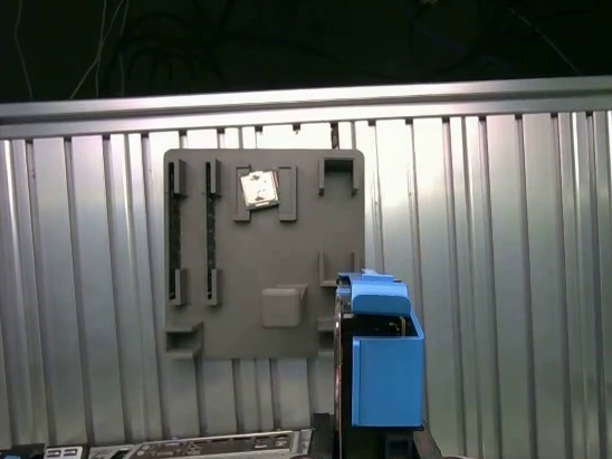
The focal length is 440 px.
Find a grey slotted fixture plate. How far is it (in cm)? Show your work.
Pixel: (251, 273)
Edges: (264, 150), (264, 356)
Size in the image = 356 - 150 = 206 px
Actual size ≈ 21.5 cm
Depth = focal length * actual size / size in the image = 440 * 21.5 / 206 = 45.9 cm
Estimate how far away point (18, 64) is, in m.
1.249
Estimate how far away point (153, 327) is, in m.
0.464
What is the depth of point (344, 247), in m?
0.463
